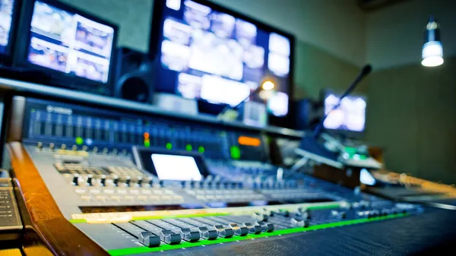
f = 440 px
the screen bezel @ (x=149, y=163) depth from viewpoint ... 1.142 m
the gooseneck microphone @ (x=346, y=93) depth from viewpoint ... 1.613 m
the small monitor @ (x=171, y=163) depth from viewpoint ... 1.194 m
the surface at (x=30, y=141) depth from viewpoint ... 1.120 m
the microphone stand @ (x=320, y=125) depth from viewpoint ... 1.628 m
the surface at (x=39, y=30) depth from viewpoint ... 1.215 m
